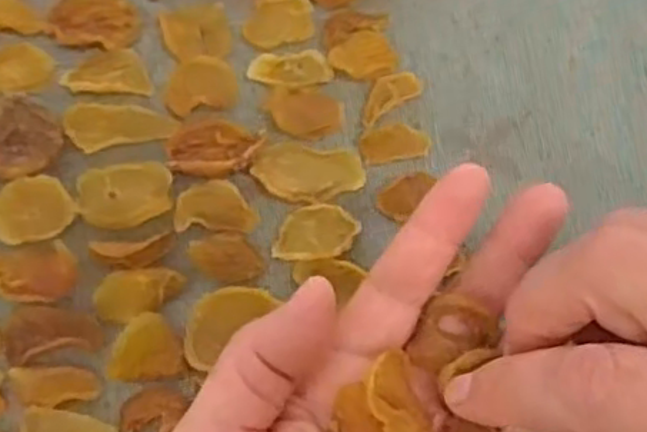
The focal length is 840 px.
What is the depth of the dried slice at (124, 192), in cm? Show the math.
Opposite edges: (77, 197), (173, 197)
True span ≈ 3.6 cm
Span in pixels = 173 − 77 = 96 px
Distance = focal length × true span ÷ span in pixels = 840 × 3.6 ÷ 96 = 31.5 cm
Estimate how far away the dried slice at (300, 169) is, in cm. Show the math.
Opposite edges: (250, 172), (365, 172)
True span ≈ 4.3 cm
Span in pixels = 365 − 250 = 115 px
Distance = focal length × true span ÷ span in pixels = 840 × 4.3 ÷ 115 = 31.4 cm
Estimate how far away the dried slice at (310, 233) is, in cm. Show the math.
Opposite edges: (273, 243), (359, 231)
True span ≈ 3.2 cm
Span in pixels = √((359 − 273)² + (243 − 231)²) = 87 px
Distance = focal length × true span ÷ span in pixels = 840 × 3.2 ÷ 87 = 30.9 cm
